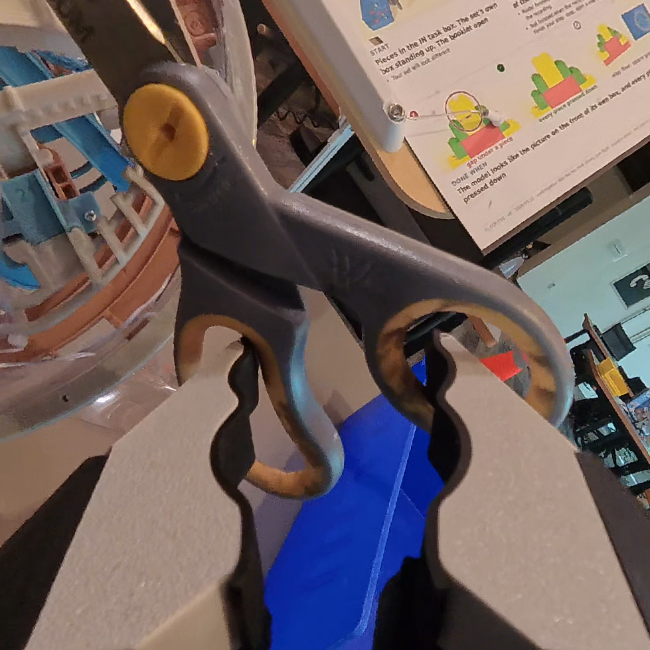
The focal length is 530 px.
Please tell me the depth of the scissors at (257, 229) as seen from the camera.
11.6 cm
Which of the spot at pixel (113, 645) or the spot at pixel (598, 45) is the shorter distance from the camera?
The spot at pixel (113, 645)
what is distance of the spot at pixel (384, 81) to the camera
38.5 cm
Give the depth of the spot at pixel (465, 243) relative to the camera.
139.3 cm
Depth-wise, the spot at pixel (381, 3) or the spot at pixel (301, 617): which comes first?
The spot at pixel (301, 617)
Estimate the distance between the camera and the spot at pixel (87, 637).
6.0 cm
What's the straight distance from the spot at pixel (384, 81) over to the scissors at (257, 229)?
30.9 cm
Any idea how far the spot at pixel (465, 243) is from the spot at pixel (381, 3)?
104.7 cm
